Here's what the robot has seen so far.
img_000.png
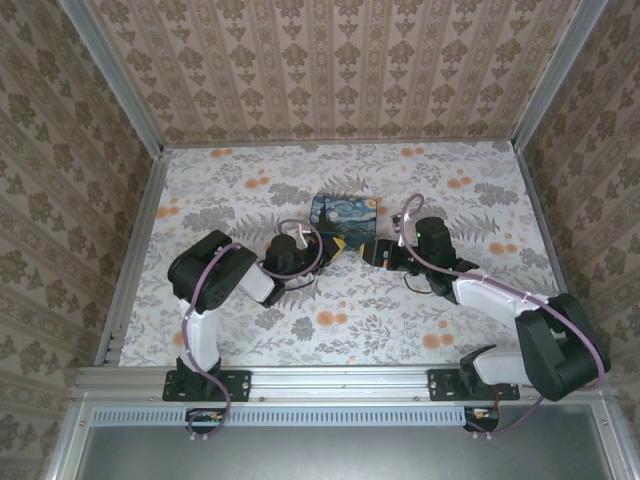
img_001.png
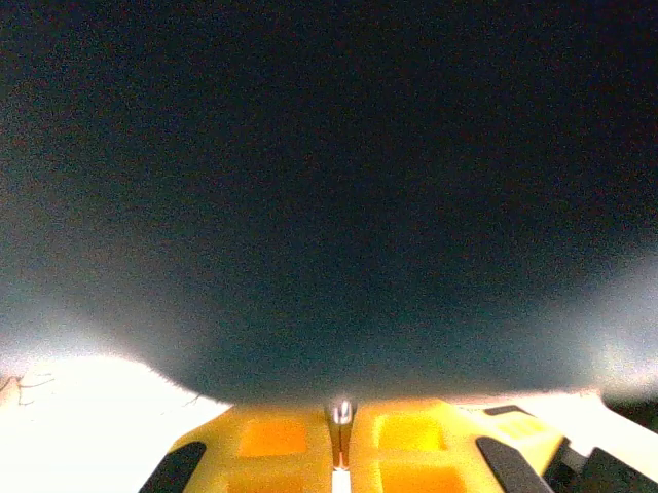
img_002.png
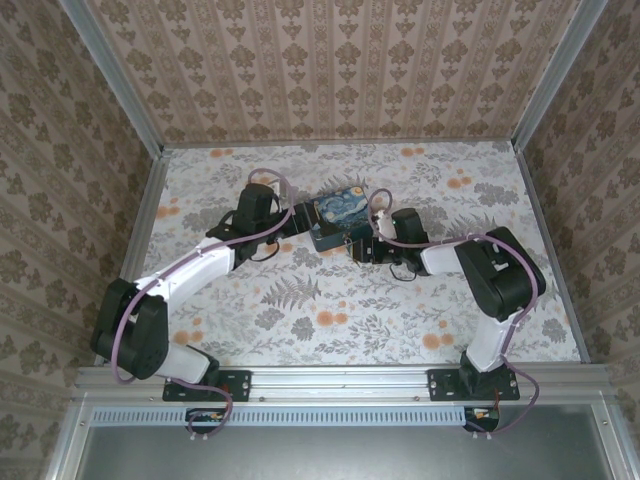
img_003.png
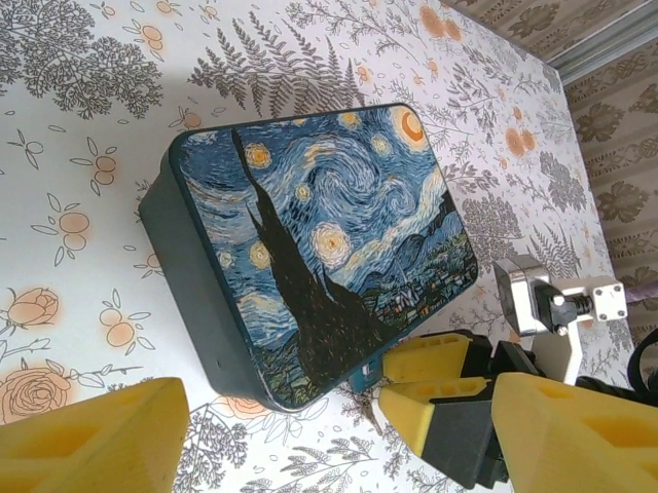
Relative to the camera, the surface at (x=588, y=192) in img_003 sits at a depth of 0.619 m.
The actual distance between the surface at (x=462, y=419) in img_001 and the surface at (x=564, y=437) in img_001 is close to 0.167 m.
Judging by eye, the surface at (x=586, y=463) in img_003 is 0.061 m from the camera.
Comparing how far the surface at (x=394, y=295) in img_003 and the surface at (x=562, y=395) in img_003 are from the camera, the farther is the surface at (x=394, y=295) in img_003.
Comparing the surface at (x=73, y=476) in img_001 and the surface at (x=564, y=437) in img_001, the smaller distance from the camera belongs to the surface at (x=73, y=476) in img_001.
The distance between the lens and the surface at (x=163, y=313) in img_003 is 0.216 m.
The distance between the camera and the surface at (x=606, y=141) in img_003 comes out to 0.660 m.
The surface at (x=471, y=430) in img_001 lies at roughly 0.065 m from the camera.
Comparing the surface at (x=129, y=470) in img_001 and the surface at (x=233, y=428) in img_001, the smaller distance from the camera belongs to the surface at (x=233, y=428) in img_001.
